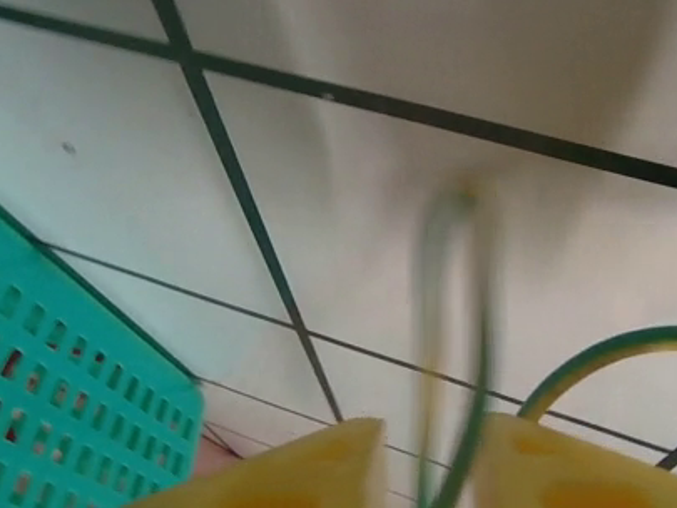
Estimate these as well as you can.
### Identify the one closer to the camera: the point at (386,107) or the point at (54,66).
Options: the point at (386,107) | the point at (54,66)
the point at (386,107)

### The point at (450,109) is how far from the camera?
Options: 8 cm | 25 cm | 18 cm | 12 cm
8 cm

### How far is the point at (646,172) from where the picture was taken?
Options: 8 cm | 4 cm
8 cm

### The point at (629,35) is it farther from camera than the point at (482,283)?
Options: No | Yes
No

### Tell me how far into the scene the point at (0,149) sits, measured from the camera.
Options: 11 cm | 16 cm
16 cm

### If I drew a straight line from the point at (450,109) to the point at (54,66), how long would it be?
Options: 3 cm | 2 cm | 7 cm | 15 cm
7 cm

